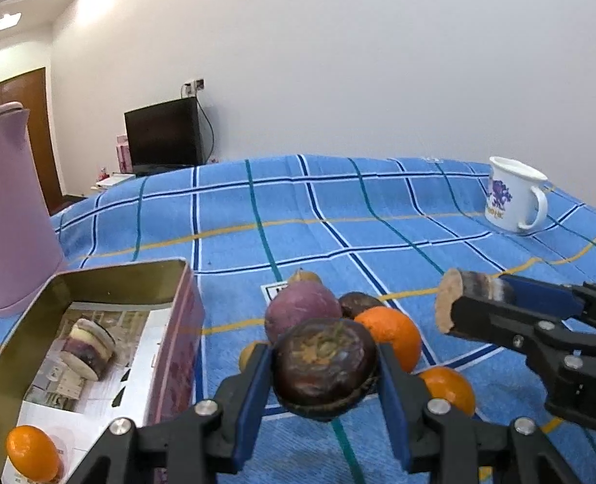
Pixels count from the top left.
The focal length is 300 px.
Question: Check whether the distance from the camera to point (223, 163) is below 80 cm. Reply YES or NO.
Answer: YES

Question: what is distance of point (422, 295) to the camera
[cm]
Answer: Around 23.8 cm.

Question: Camera distance of point (336, 369) (cm)?
Answer: Looks like 9.5 cm.

Question: Depth comparison between point (552, 220) and point (136, 97): which is farther?
Answer: The farther one is point (136, 97).

Question: Which has the larger distance to the camera, point (188, 108) or point (356, 358)?
Answer: Farther: point (188, 108)

Question: What's the length of the vector from point (552, 220) to point (188, 108) (cm)?
Answer: Around 180.6 cm.

Question: Estimate how far point (422, 295) lies from point (356, 358) in the physical scene. [cm]
Answer: approx 16.5 cm

